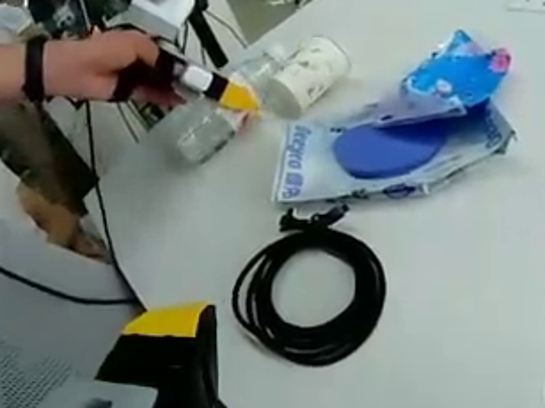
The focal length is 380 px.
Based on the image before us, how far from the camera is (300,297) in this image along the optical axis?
27.2 centimetres

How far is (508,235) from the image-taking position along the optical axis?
0.216 m

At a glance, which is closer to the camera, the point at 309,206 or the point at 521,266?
the point at 521,266

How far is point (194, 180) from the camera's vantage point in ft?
1.460

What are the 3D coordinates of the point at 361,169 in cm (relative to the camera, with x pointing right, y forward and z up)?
(7.5, 31.1, 2.9)

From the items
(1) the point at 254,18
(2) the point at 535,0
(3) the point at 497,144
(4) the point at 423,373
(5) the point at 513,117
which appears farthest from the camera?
(1) the point at 254,18

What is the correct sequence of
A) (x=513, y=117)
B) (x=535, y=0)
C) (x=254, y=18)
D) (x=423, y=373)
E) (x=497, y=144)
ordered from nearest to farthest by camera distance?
1. (x=423, y=373)
2. (x=497, y=144)
3. (x=513, y=117)
4. (x=535, y=0)
5. (x=254, y=18)

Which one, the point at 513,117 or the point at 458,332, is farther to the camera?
the point at 513,117

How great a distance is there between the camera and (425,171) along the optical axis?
0.279m

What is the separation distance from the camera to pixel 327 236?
0.929 ft

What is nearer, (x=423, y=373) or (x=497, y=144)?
(x=423, y=373)

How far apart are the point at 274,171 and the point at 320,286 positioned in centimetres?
15.2

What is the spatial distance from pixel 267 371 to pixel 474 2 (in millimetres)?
550

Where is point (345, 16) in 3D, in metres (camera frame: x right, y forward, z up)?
(0.117, 0.589, 0.327)

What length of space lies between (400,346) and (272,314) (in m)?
0.092

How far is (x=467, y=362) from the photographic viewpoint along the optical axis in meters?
0.182

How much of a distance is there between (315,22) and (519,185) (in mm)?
526

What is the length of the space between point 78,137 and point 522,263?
190.6 cm

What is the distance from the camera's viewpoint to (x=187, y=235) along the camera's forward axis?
38.4 cm

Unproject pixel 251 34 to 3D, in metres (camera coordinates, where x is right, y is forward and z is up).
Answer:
(-0.240, 3.044, 1.454)

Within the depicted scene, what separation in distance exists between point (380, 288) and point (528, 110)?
0.210 m

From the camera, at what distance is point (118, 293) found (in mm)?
375

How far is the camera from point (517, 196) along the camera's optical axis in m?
0.229
